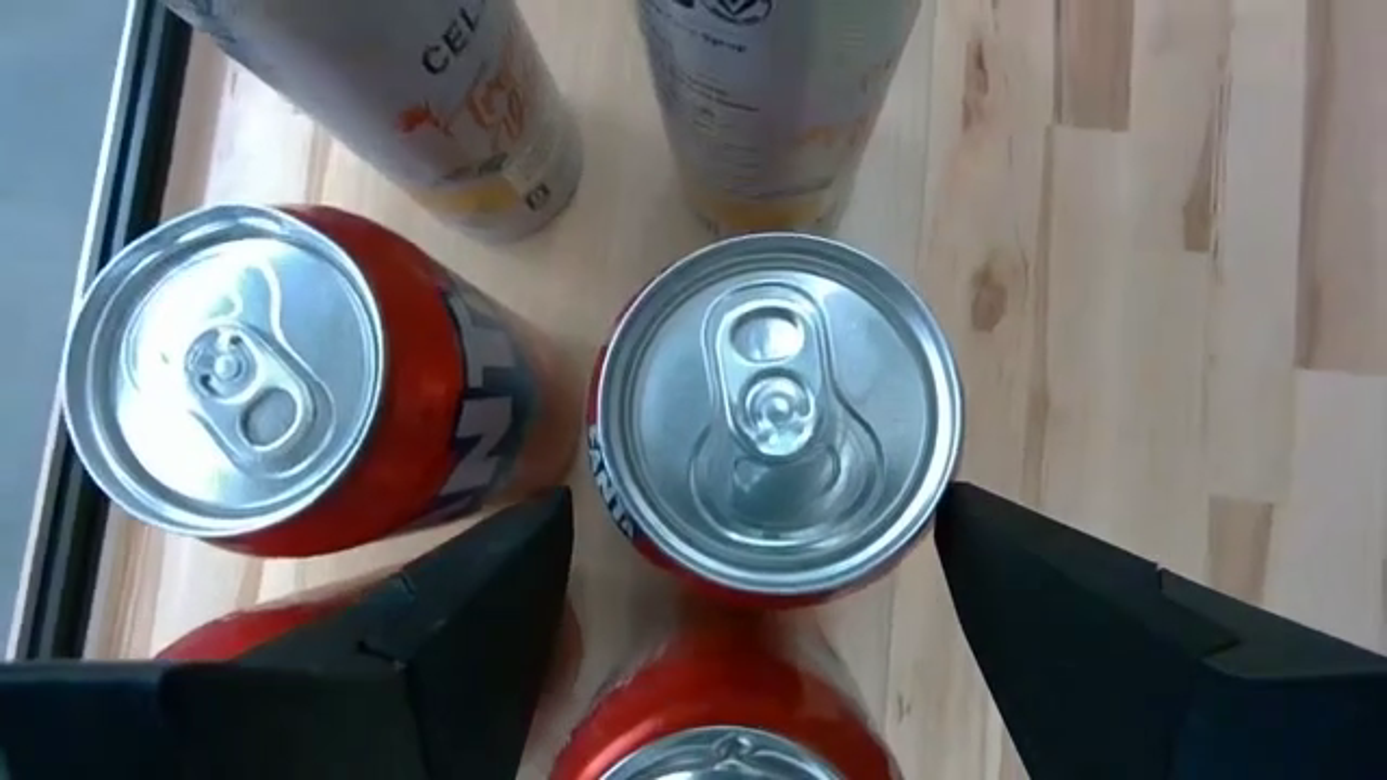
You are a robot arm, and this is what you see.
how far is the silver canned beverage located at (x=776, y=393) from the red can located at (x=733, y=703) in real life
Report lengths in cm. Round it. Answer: That's roughly 5cm.
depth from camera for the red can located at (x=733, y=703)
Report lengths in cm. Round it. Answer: It's about 11cm away.
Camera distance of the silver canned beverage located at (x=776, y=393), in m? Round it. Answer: The silver canned beverage located at (x=776, y=393) sits about 0.10m away.
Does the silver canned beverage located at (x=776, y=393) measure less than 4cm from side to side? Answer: No.
